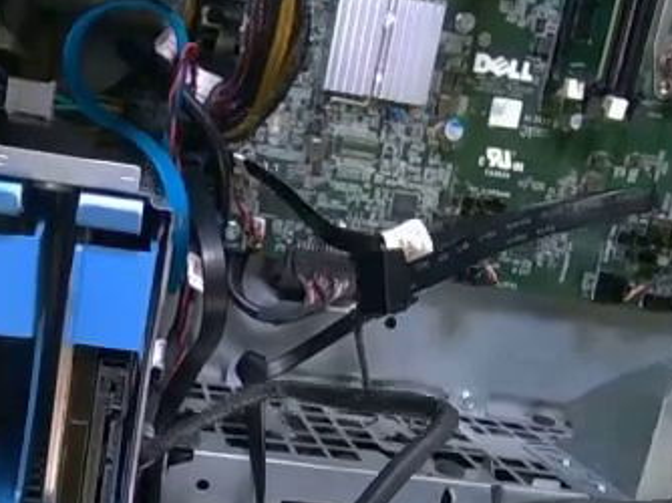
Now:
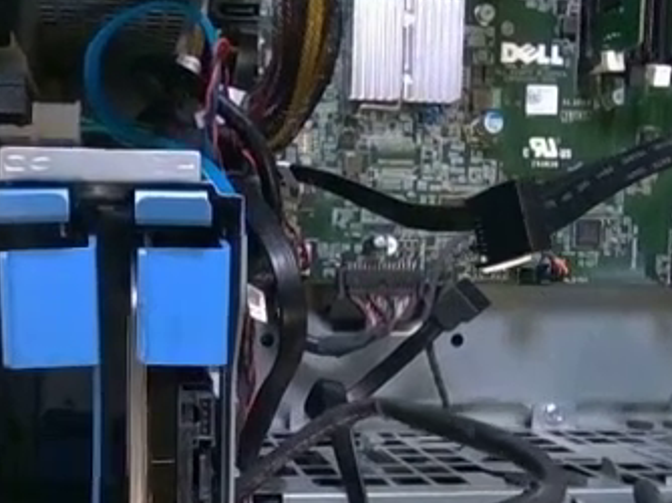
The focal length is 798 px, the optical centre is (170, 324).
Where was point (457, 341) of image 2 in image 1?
[391, 323]
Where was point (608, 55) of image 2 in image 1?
[571, 82]
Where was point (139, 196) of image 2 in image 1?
[83, 199]
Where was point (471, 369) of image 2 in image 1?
[399, 350]
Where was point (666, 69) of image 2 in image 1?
[623, 103]
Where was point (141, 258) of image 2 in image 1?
[78, 254]
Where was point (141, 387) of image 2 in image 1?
[68, 358]
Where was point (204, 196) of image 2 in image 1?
[139, 206]
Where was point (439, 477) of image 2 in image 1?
[337, 451]
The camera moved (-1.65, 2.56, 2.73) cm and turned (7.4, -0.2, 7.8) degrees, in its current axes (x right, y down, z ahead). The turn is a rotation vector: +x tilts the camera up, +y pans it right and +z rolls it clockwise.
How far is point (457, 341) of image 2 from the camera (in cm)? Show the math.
Same point in image 1: (391, 323)
Lens distortion: small
Without the rotation = (391, 323) rotated by (-7.4, 0.2, -7.8) degrees = (400, 396)
Shift in x = 400 − 457 = -57 px
Pixels from centre = 400 − 170 = 230 px
Depth = (focal length × move right − pixels from centre × move ahead) / shift = (798 × (-1.65) − 230 × 2.73) / (-57) = (-1316.7 − 627.9) / (-57) = -1944.6 / (-57) = 34.1 cm
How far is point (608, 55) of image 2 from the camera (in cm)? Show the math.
Same point in image 1: (571, 82)
Lens distortion: small
Without the rotation = (571, 82) rotated by (-7.4, 0.2, -7.8) degrees = (532, 140)
Shift in y = 140 − 55 = 85 px
Pixels from centre = 140 − 324 = -184 px
Depth = (focal length × move down − pixels from centre × move ahead) / shift = (798 × 2.56 − (-184) × 2.73) / 85 = (2042.88 − (-502.32)) / 85 = 2545.2 / 85 = 29.9 cm
